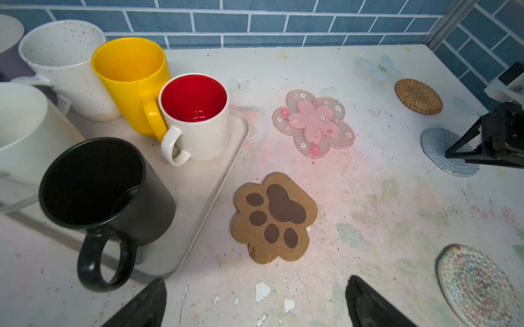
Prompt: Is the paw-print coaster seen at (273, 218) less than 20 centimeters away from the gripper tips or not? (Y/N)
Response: Y

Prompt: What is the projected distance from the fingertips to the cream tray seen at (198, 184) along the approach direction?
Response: 0.169 meters

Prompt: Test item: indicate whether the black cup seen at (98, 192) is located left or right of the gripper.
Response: left

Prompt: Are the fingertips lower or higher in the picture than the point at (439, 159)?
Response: lower

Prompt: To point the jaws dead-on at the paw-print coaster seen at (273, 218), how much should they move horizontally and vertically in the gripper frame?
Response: 0.024 meters right, 0.082 meters down

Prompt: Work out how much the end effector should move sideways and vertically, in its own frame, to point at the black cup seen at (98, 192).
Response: 0.178 meters left, 0.023 meters down

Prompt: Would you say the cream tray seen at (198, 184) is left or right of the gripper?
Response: left

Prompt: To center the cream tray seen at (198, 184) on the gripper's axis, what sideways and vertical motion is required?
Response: 0.084 meters left, 0.045 meters down

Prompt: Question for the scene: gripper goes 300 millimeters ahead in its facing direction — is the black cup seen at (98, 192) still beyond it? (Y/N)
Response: N

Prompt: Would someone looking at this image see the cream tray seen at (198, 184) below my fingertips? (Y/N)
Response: N

